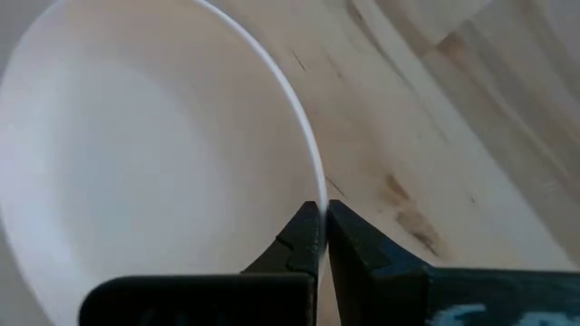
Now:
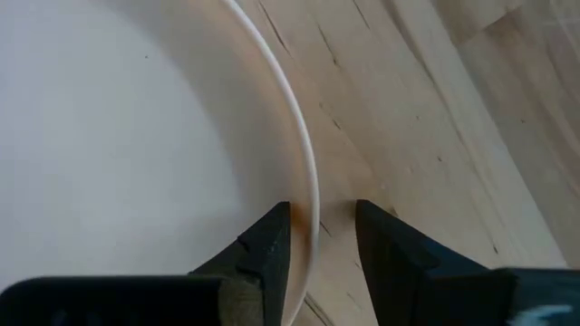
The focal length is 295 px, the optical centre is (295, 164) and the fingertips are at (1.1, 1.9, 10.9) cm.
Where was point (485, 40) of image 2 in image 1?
[437, 52]
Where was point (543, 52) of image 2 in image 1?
[478, 57]
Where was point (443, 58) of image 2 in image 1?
[411, 67]
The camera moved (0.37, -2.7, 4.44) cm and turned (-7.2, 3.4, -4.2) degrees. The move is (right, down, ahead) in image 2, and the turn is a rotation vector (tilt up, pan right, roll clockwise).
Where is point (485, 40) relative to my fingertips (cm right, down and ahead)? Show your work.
Same point in image 1: (437, 52)
Lens distortion: small
Corrected for the turn = (437, 52) rotated by (7.2, -3.4, 4.2) degrees = (432, 22)
Disparity in x = 432 - 485 = -53 px
Pixels from centre = 432 - 295 = 137 px
Depth = (focal length · move right - pixels from centre · move ahead) / disparity = (295 · 0.37 - 137 · 4.44) / (-53) = (109.15 - 608.28) / (-53) = -499.13 / (-53) = 9.4 cm
Right of the camera = (x - centre x) · depth / focal length = (485 - 295) · 9.4 / 295 = 6.1 cm
Down from the camera = (y - centre y) · depth / focal length = (40 - 164) · 9.4 / 295 = -4.0 cm
From the fingertips = (right, down, depth) - fingertips = (6.1, -4.0, 9.4) - (1.1, 1.9, 10.9) = (5.0, -5.9, -1.5) cm
If I closed now, would that point be between the fingertips? no
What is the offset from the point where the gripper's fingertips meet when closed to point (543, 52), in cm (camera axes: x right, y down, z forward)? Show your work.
Same point in image 1: (478, 57)
Lens distortion: small
Corrected for the turn = (478, 57) rotated by (7.2, -3.4, 4.2) degrees = (472, 31)
Disparity in x = 472 - 543 = -71 px
Pixels from centre = 472 - 295 = 177 px
Depth = (focal length · move right - pixels from centre · move ahead) / disparity = (295 · 0.37 - 177 · 4.44) / (-71) = (109.15 - 785.88) / (-71) = -676.73 / (-71) = 9.5 cm
Right of the camera = (x - centre x) · depth / focal length = (543 - 295) · 9.5 / 295 = 8.0 cm
Down from the camera = (y - centre y) · depth / focal length = (52 - 164) · 9.5 / 295 = -3.6 cm
From the fingertips = (right, down, depth) - fingertips = (8.0, -3.6, 9.5) - (1.1, 1.9, 10.9) = (6.9, -5.5, -1.4) cm
If I closed now, would that point be between the fingertips? no
